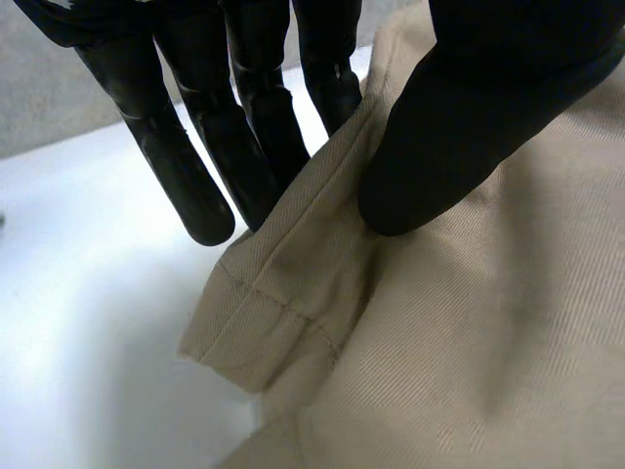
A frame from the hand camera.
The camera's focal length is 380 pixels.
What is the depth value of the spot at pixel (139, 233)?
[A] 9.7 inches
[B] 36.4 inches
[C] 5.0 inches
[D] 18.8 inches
[A] 9.7 inches
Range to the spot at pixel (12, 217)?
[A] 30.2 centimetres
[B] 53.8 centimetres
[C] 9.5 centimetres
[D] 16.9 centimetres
[A] 30.2 centimetres
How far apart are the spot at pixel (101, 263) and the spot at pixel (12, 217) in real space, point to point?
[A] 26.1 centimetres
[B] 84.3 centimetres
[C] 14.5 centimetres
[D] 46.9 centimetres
[C] 14.5 centimetres
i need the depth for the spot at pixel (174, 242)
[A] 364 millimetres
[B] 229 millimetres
[B] 229 millimetres
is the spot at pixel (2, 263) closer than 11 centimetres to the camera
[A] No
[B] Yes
[A] No
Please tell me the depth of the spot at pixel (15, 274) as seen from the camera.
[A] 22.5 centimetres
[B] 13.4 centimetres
[A] 22.5 centimetres
